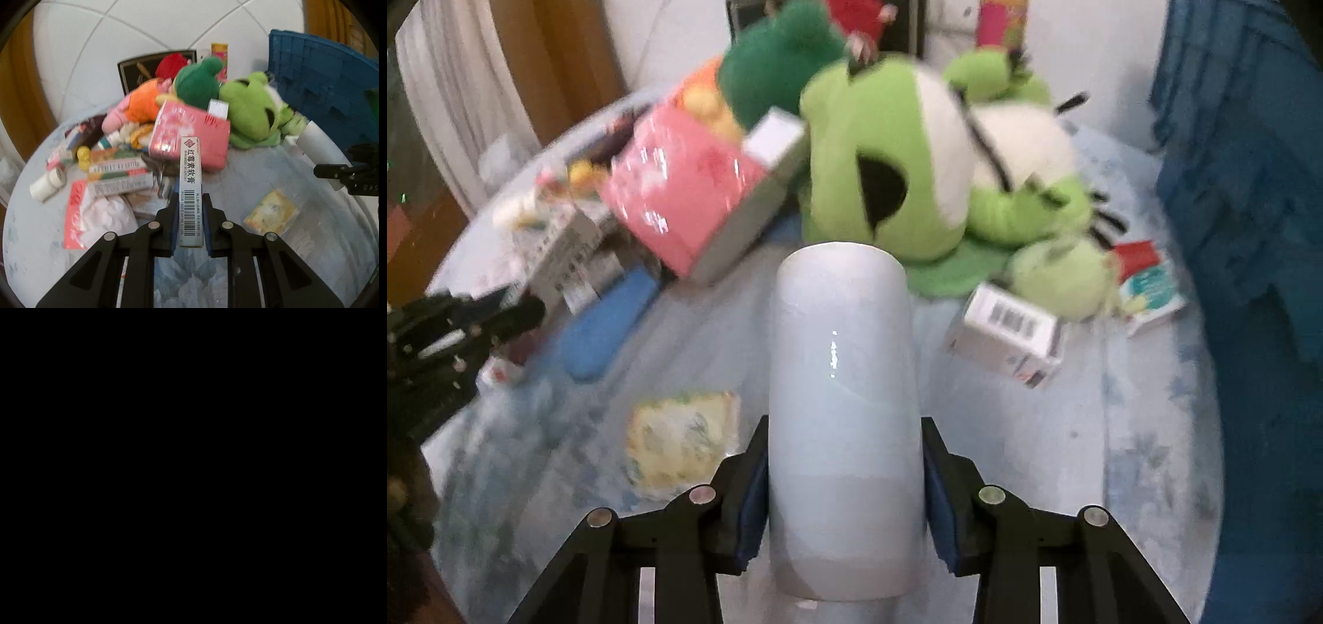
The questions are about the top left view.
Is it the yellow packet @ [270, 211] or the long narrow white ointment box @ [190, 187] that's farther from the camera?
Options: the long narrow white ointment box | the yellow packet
the yellow packet
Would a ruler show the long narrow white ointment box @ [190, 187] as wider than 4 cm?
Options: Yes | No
No
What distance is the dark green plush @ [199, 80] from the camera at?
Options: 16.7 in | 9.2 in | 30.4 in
9.2 in
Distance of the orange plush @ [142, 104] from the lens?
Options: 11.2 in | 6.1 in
11.2 in
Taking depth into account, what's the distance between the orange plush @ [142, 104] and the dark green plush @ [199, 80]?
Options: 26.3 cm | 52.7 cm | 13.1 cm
13.1 cm
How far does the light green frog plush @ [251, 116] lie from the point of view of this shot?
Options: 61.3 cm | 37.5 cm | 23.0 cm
23.0 cm
